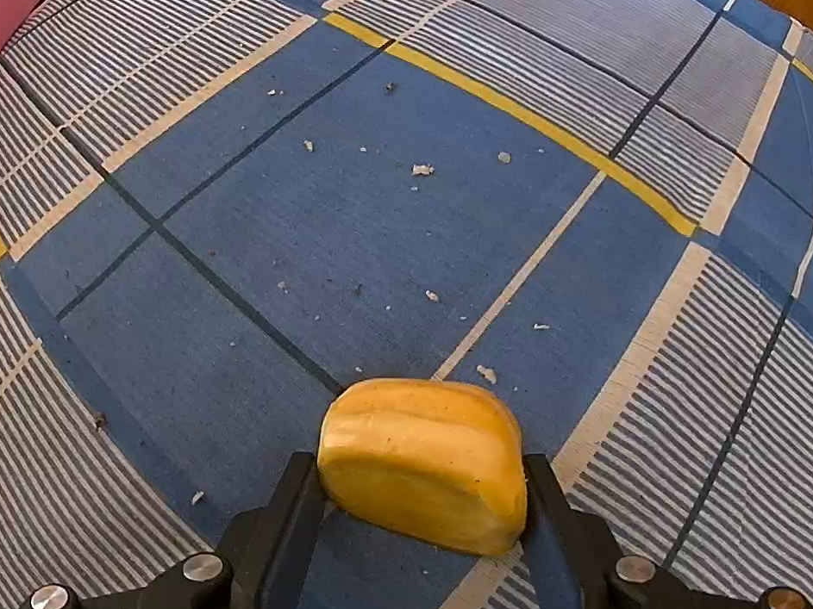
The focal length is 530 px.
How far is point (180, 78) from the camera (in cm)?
17.3
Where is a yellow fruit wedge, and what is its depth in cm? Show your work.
Location: (416, 456)
Edges: (319, 450), (524, 475)
Size in the image = sqrt((524 - 319)**2 + (475 - 450)**2) = 207 px
Actual size ~ 4.2 cm
Depth = focal length * actual size / size in the image = 530 * 4.2 / 207 = 10.8 cm
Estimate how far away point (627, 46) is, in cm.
18.8
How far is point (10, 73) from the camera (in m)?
0.175
